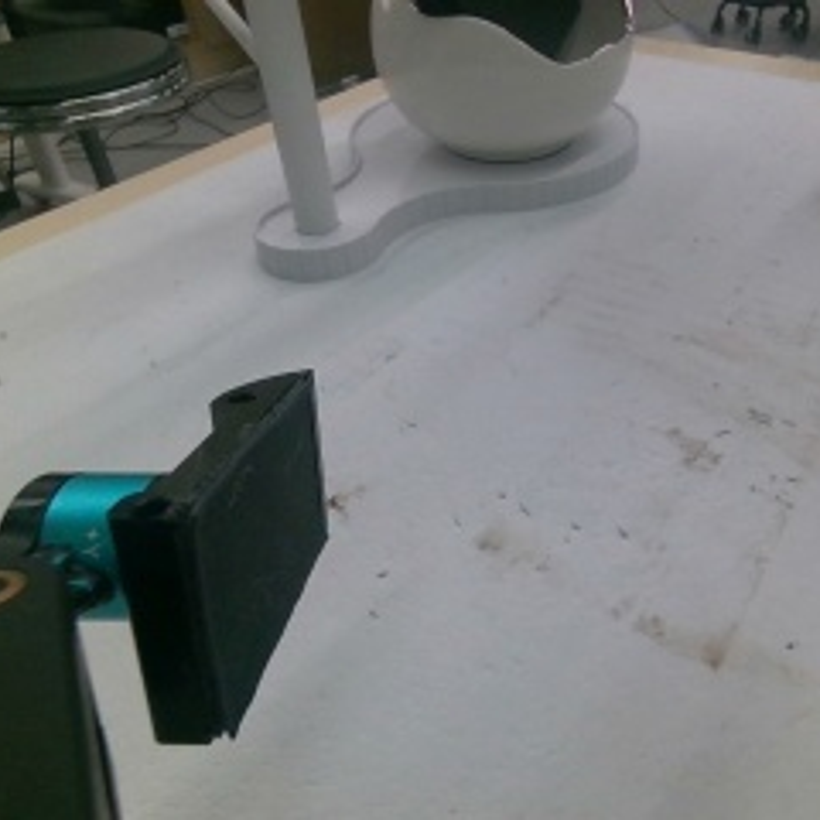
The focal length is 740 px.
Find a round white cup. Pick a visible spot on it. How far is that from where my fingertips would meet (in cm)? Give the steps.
Where the fingertips would meet: pixel (579, 459), depth ≈ 11.4 cm
Round white cup: pixel (503, 66), depth ≈ 33.9 cm
Ahead = object depth − fingertip depth = 33.9 − 11.4 = 22.5 cm
Right of the fingertips ≈ -1.5 cm
Down from the fingertips ≈ -16.5 cm
Total distance = √(ahead² + right² + down²) = √(22.5² + (-1.5)² + (-16.5)²) = 27.9 cm
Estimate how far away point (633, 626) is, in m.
0.197
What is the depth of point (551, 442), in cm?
25.1
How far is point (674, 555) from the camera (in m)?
0.215
